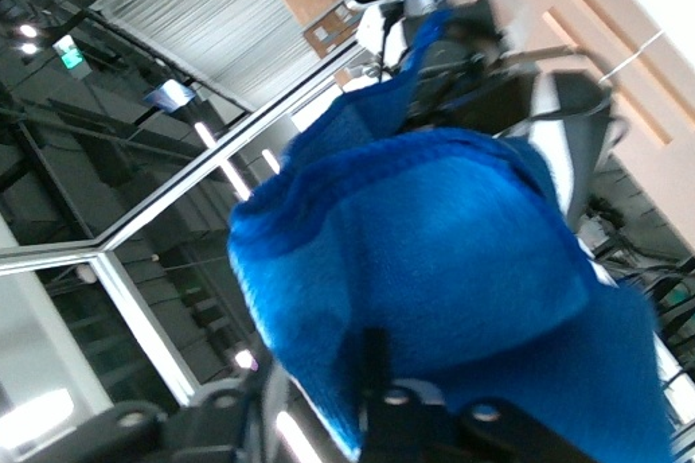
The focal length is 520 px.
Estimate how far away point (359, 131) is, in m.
0.17
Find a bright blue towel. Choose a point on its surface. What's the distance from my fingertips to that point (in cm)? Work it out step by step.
Where the fingertips would meet: at (321, 357), depth ≈ 16.4 cm
Bright blue towel: at (430, 236), depth ≈ 14.3 cm
Forward = object depth − fingertip depth = 14.3 − 16.4 = -2.1 cm
Right of the fingertips ≈ 3.2 cm
Down from the fingertips ≈ -4.1 cm
Straight-line distance = √(forward² + right² + down²) = √((-2.1)² + 3.2² + (-4.1)²) = 5.6 cm
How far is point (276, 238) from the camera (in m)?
0.13
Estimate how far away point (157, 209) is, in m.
1.31
